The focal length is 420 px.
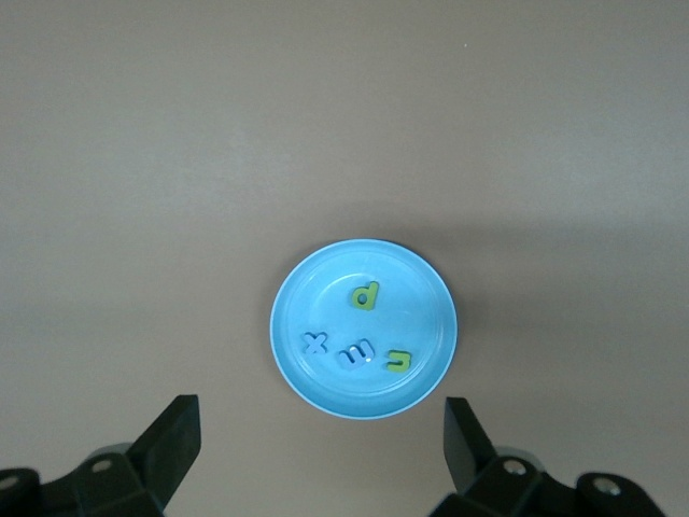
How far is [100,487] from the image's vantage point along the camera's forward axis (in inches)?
3.79

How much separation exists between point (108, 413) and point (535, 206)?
54.3cm

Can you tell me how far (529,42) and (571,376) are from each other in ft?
1.204

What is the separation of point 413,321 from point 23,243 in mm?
444

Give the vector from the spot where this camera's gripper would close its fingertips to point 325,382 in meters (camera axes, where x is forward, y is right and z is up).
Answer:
(0.307, -0.015, -0.073)

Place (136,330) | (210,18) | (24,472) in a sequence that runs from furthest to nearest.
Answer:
(136,330) → (210,18) → (24,472)

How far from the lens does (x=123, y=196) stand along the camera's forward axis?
452 millimetres

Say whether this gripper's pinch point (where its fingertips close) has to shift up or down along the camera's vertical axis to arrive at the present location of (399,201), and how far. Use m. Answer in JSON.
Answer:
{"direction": "up", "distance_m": 0.128}

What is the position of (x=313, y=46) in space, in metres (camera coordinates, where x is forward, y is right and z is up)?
(0.429, -0.035, 0.223)

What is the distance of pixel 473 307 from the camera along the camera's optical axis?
466mm

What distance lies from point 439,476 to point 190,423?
435 millimetres

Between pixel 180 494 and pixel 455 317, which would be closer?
pixel 455 317

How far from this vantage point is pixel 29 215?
0.456m

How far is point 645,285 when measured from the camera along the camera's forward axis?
18.11 inches

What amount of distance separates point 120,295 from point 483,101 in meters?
0.451

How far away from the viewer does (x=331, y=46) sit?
1.406 ft

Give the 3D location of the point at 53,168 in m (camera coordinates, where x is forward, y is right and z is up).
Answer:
(0.449, -0.320, 0.103)

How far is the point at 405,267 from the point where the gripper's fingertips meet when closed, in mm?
302

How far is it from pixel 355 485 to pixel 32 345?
1.350ft

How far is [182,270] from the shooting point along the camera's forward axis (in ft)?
1.521

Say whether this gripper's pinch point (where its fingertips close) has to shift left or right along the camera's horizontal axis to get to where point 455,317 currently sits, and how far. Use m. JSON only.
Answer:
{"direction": "right", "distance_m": 0.124}

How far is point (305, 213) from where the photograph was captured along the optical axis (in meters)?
0.453

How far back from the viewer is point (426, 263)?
0.432 m

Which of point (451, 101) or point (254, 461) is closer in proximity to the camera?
point (451, 101)

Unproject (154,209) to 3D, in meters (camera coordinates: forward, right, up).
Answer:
(0.454, -0.211, 0.059)

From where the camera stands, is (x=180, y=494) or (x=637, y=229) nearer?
(x=637, y=229)

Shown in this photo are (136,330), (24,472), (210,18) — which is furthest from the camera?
(136,330)
